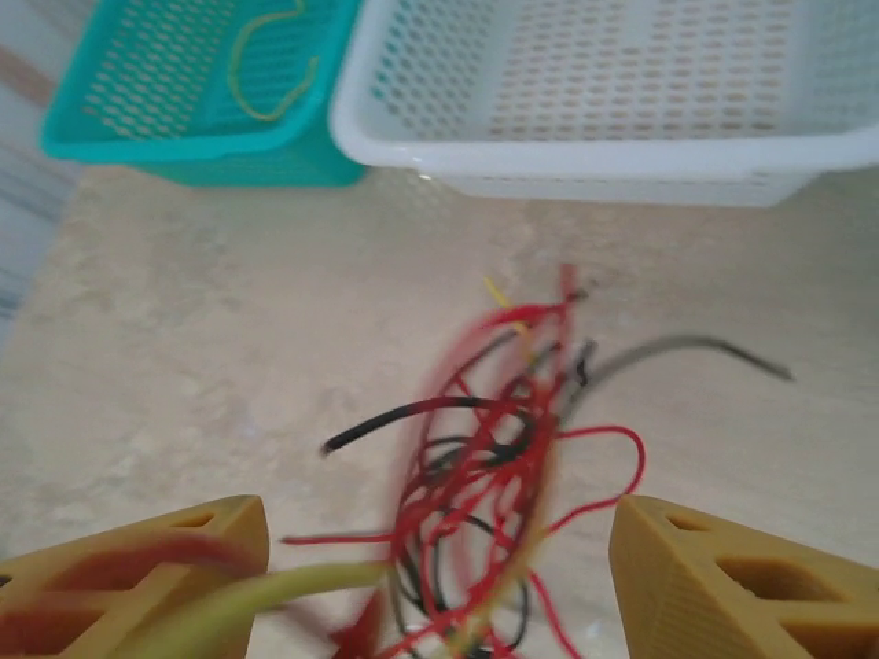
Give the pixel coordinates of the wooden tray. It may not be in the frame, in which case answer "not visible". not visible
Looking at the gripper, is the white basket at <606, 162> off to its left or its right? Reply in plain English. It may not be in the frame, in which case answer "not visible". Pretty sure it's right.
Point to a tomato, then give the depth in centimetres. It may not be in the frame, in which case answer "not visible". not visible
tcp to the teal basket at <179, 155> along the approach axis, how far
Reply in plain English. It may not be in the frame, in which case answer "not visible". Looks like 27.6 cm.
